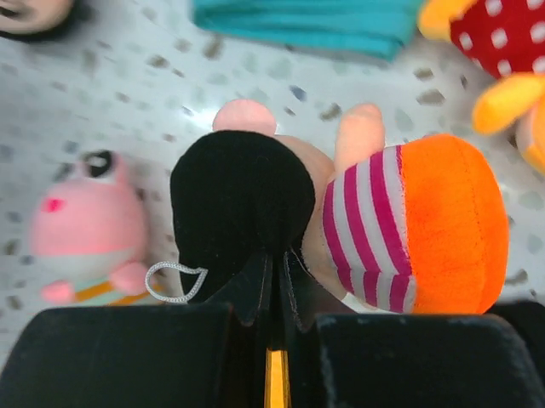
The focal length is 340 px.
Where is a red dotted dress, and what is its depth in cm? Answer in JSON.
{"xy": [500, 33], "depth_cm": 21.1}
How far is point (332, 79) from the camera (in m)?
0.301
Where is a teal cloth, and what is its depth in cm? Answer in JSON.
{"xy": [371, 27], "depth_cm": 25.8}
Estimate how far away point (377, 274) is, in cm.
13.3
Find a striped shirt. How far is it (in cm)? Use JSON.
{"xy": [364, 224], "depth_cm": 13.3}
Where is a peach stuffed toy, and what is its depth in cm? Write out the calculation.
Location: (89, 229)
Opposite edges: (31, 238), (146, 224)
Size in pixels = √((146 − 31)² + (238 − 224)²) = 116 px
Physical size ≈ 10.0 cm
Depth = focal length × physical size ÷ size in pixels = 340 × 10.0 ÷ 116 = 29.3 cm
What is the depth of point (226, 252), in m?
0.141
